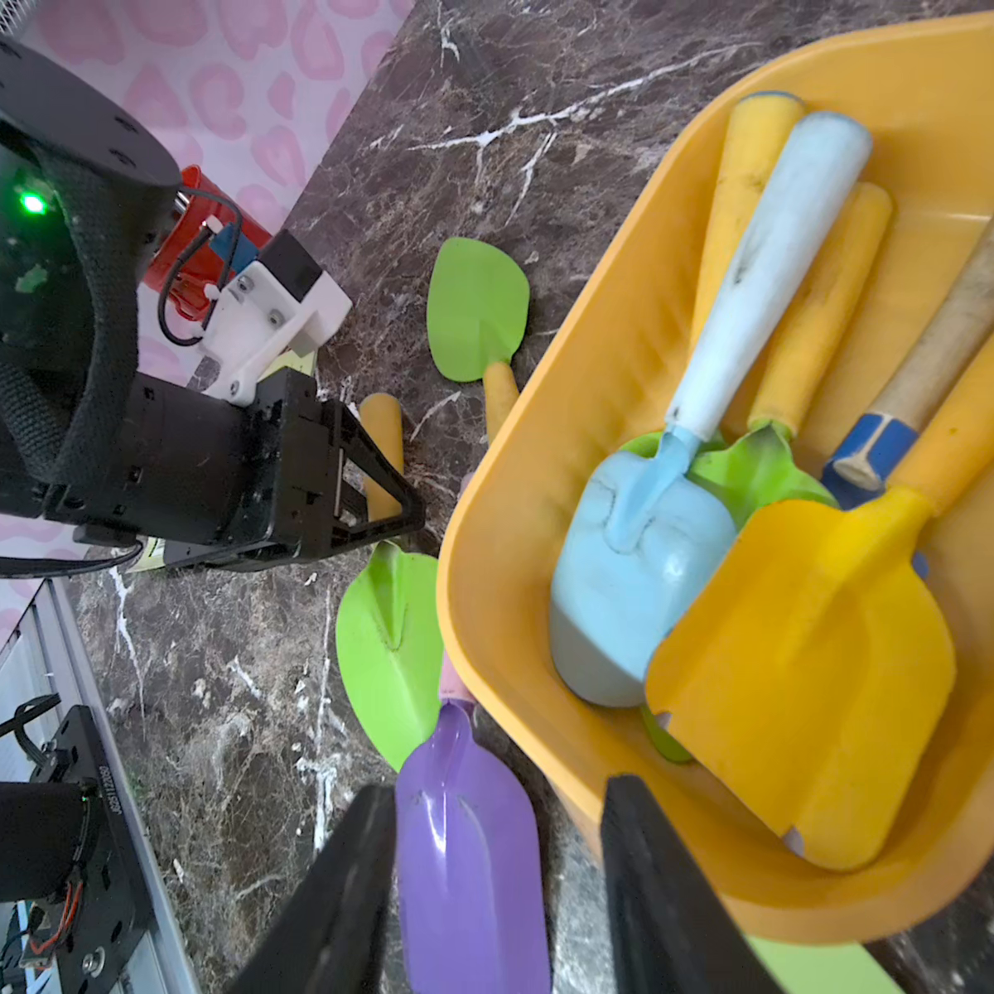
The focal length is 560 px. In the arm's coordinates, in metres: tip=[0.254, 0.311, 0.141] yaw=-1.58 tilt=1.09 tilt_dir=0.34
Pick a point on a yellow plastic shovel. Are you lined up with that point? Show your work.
Yellow plastic shovel: pixel (810, 681)
Going straight down, the gripper lands at: (698, 831)
Error right in the picture ≈ 0.048 m
Error up in the picture ≈ 0.033 m
Picture right, in the arm's axes = (cos(yaw), sin(yaw)) = (cos(-1.58), sin(-1.58)) = (-0.009, -1.000)
Picture up, in the arm's axes = (-sin(yaw), cos(yaw)) = (1.000, -0.009)
Move = error right × picture right + error up × picture up = 0.048 × (-0.009, -1.000) + 0.033 × (1.000, -0.009) = (0.033, -0.048) m
New position = tip + move = (0.254, 0.311) + (0.033, -0.048) = (0.287, 0.263) m
Length of the move = √(0.033² + (-0.048)²) = 0.058 m
Lined up (within 0.02 m)? 0.058 ≥ 0.02, so no
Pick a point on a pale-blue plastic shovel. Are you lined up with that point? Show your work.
Pale-blue plastic shovel: pixel (636, 586)
Going straight down, the gripper lands at: (698, 831)
Error right in the picture ≈ 0.001 m
Error up in the picture ≈ 0.070 m
Picture right, in the arm's axes = (cos(yaw), sin(yaw)) = (cos(-1.58), sin(-1.58)) = (-0.009, -1.000)
Picture up, in the arm's axes = (-sin(yaw), cos(yaw)) = (1.000, -0.009)
Move = error right × picture right + error up × picture up = 0.001 × (-0.009, -1.000) + 0.070 × (1.000, -0.009) = (0.070, -0.002) m
New position = tip + move = (0.254, 0.311) + (0.070, -0.002) = (0.324, 0.309) m
Length of the move = √(0.070² + (-0.002)²) = 0.070 m
Lined up (within 0.02 m)? 0.070 ≥ 0.02, so no
